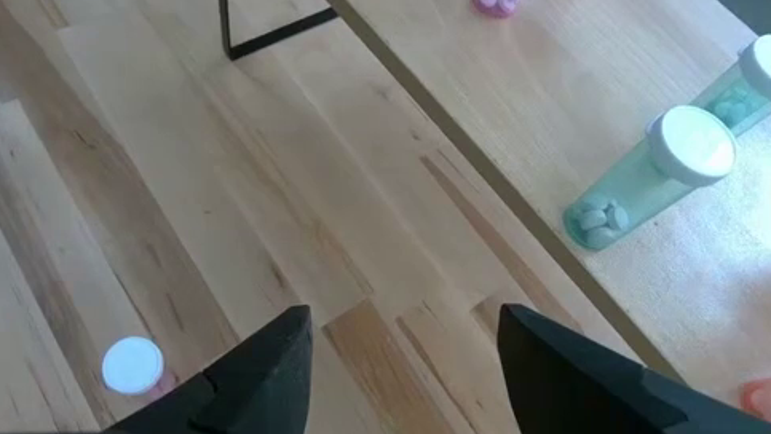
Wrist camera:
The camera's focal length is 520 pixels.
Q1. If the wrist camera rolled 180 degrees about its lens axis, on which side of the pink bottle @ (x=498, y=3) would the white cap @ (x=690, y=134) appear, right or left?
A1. left

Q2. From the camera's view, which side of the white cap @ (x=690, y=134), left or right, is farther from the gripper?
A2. right

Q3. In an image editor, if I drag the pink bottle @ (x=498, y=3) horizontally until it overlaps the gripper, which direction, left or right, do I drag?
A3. left

